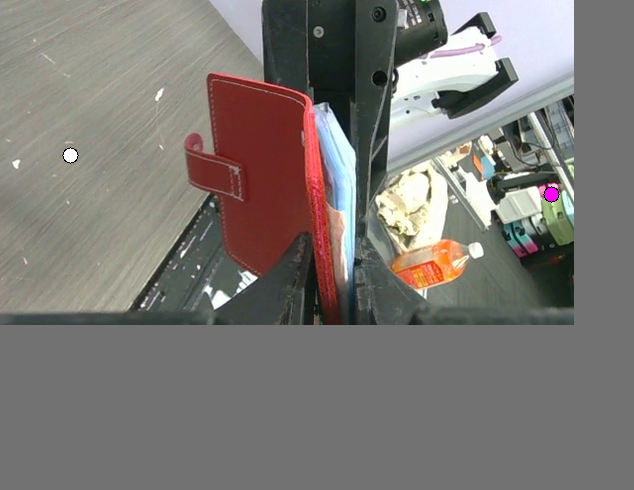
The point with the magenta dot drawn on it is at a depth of 4463 millimeters.
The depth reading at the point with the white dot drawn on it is 537 millimeters.
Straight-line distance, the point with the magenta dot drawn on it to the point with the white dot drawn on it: 5095 millimeters.
